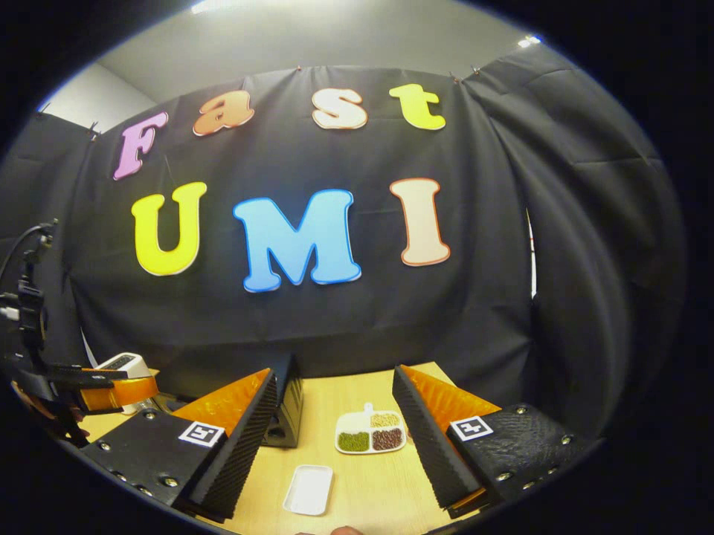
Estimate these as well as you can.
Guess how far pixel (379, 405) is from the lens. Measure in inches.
The camera is 21.3 in from pixel (379, 405).

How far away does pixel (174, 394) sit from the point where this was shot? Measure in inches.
Its depth is about 12.4 in.

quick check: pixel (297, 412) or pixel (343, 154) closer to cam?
The nearer one is pixel (297, 412).

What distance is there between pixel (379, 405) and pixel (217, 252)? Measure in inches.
It comes to 26.8 in.

